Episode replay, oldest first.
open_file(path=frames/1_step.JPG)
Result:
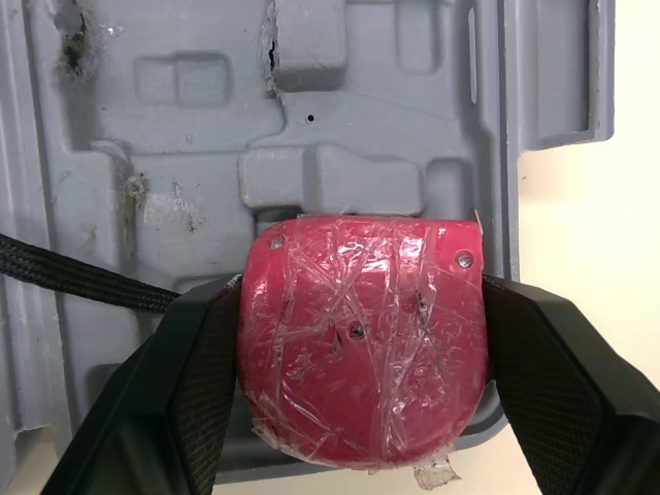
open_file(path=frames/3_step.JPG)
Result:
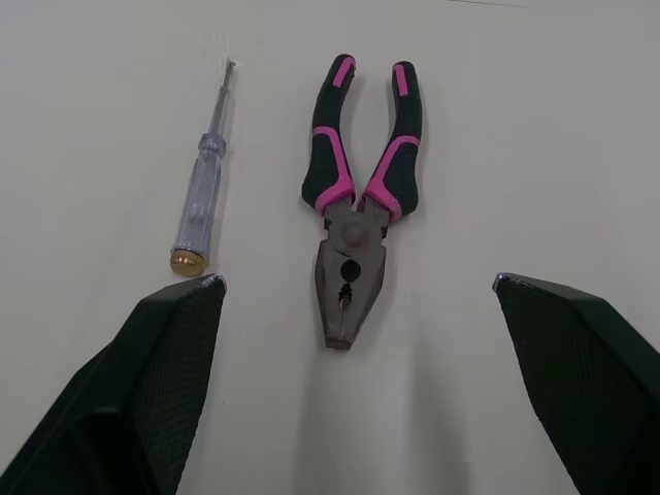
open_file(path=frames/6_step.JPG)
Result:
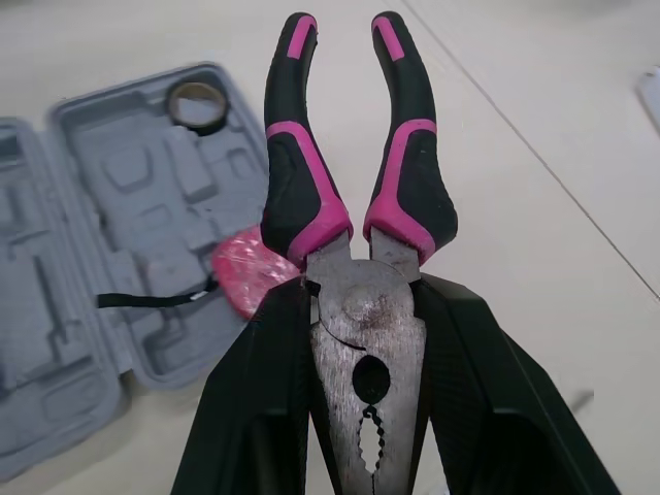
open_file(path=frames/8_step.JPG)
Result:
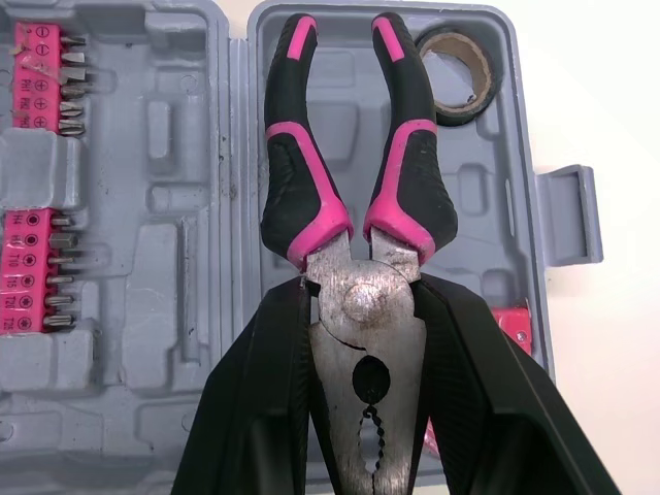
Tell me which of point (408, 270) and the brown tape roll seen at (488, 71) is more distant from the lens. the brown tape roll seen at (488, 71)
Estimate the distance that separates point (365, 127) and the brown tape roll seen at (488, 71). ~0.06 m
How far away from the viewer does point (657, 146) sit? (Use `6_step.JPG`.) ~0.32 m
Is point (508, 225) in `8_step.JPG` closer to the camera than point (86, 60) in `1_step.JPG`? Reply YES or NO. NO
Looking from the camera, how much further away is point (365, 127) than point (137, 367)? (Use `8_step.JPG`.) ~0.03 m
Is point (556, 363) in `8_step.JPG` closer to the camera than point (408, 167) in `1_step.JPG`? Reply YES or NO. NO
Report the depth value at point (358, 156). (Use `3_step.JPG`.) ~0.19 m
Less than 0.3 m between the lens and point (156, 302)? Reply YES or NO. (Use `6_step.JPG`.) YES
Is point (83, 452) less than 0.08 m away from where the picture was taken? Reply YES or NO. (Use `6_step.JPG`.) NO
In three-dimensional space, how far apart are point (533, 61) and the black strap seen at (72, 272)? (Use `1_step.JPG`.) ~0.13 m
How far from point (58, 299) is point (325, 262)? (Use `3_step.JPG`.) ~0.10 m
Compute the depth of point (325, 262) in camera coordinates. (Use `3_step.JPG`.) ~0.15 m
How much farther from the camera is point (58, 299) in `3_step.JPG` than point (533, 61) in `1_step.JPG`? 0.05 m
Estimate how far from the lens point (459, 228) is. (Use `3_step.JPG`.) ~0.17 m
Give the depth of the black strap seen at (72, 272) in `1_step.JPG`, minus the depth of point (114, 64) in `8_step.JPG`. -0.08 m
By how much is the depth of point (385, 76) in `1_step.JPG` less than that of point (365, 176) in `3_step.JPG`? 0.08 m
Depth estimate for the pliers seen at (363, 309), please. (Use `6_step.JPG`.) ~0.08 m
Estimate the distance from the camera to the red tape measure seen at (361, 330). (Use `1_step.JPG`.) ~0.09 m
